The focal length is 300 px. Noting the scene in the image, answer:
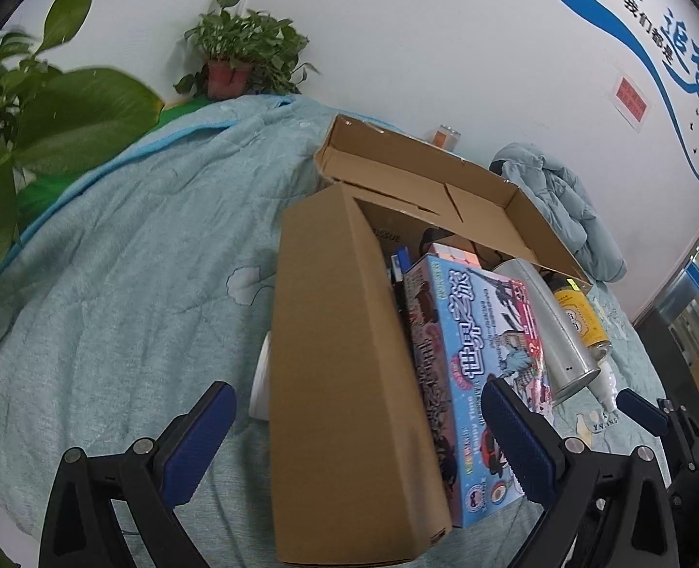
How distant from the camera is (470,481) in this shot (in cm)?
14.4

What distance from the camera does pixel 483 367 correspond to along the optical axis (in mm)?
192

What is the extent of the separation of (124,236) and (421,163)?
607mm

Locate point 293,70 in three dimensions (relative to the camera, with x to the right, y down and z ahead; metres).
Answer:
(-0.207, -0.772, 0.862)

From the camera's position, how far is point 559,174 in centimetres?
72.1

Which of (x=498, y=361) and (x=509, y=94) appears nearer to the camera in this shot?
(x=498, y=361)

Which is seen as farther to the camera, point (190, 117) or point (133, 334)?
point (190, 117)

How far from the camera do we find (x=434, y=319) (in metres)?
0.200

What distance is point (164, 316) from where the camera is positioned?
20.2 cm

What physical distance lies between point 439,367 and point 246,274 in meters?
0.190

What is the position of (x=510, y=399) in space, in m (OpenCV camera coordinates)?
(0.054, 0.038, 0.084)

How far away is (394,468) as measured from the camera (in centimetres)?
10.7

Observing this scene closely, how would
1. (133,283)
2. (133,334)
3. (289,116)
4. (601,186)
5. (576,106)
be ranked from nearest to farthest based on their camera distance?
(133,334) < (133,283) < (289,116) < (576,106) < (601,186)

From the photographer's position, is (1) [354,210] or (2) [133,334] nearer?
(2) [133,334]

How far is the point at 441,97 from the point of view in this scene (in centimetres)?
95.1

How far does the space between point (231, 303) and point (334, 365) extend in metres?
0.131

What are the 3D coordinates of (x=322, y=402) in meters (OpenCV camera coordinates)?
(-0.014, 0.058, 0.138)

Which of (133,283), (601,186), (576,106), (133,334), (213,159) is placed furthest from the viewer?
(601,186)

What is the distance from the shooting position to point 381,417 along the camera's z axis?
123mm

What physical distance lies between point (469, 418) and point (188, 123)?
59.8 cm

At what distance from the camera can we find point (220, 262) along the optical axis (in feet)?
0.850

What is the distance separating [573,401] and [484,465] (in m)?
0.276

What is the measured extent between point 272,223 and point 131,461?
0.319 meters
